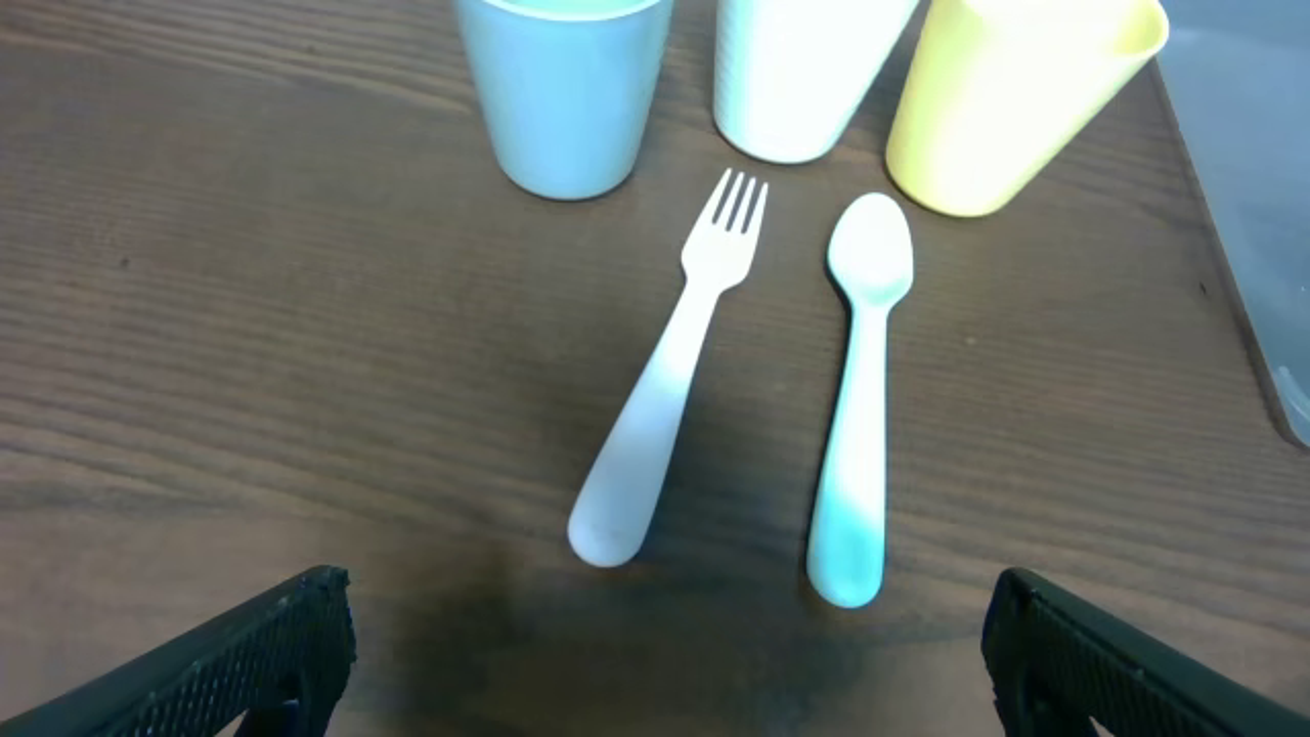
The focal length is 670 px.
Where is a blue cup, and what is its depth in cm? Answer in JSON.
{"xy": [561, 62], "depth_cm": 19.9}
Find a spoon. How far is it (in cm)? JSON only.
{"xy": [870, 254], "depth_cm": 25.3}
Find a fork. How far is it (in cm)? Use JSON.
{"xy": [610, 514], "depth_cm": 19.4}
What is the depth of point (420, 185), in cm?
25.9
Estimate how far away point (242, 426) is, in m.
0.200
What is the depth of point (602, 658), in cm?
17.7
